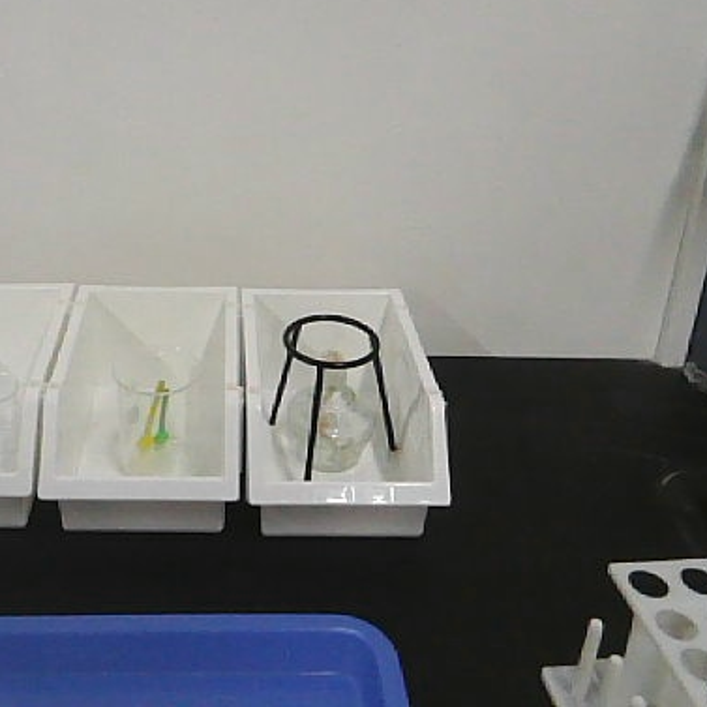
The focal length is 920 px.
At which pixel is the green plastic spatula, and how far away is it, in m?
(162, 436), 0.824 m
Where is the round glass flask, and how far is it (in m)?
(345, 396), 0.814 m
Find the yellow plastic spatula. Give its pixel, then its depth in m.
(149, 437), 0.822 m
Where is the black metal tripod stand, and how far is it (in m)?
(345, 317), 0.883 m
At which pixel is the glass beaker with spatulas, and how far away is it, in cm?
(154, 421), 81.6 cm
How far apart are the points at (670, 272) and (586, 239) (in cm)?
9.4
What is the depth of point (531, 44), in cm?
86.0
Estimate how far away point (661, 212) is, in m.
0.92
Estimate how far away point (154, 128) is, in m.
0.89
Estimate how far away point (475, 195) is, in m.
0.91
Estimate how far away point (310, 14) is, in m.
0.84
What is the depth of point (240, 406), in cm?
72.8
